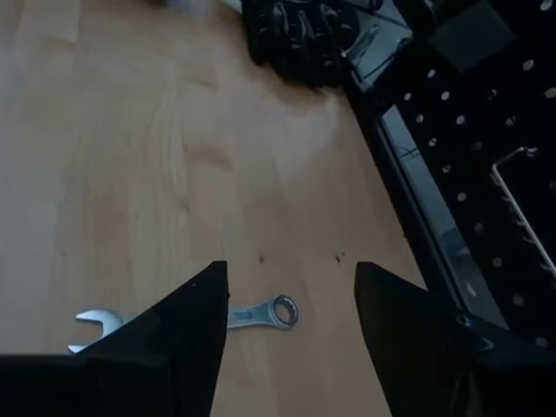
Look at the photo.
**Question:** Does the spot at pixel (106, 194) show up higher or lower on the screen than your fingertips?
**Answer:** The spot at pixel (106, 194) is higher in the image.

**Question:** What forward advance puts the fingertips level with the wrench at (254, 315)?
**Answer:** 11.8 cm more.

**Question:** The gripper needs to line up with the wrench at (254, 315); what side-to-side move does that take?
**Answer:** That's 1.1 cm left.

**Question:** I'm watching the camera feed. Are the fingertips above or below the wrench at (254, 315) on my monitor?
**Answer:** In the image, the fingertips are above the wrench at (254, 315).

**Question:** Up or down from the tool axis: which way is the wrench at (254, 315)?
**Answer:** Go down.

